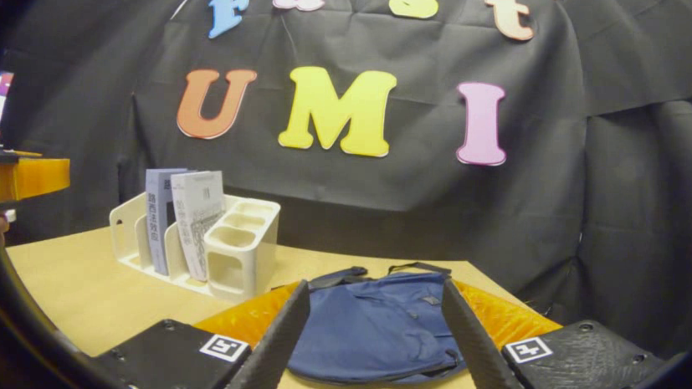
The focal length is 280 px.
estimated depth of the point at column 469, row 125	0.743 metres
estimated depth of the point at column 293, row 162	0.864 metres
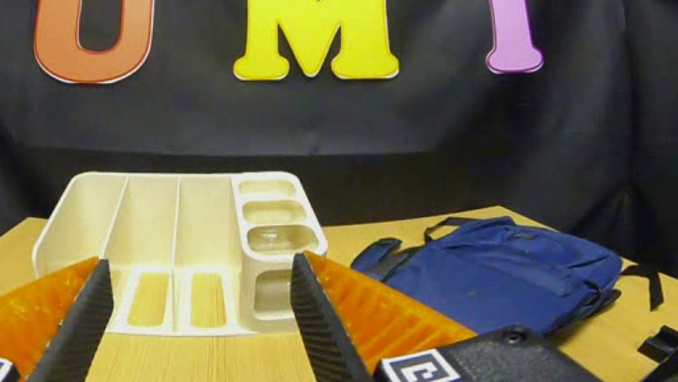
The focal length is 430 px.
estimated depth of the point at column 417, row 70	0.836 metres
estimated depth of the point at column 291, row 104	0.810 metres
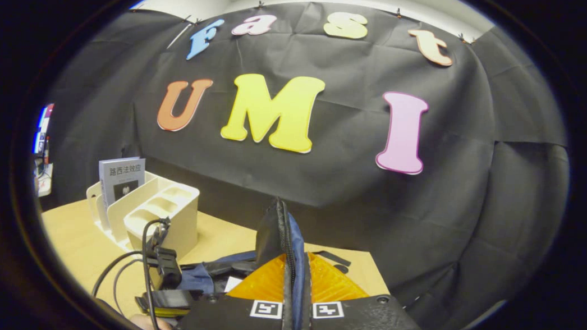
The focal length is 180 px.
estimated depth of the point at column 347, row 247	0.592 metres
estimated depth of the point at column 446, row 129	0.452 metres
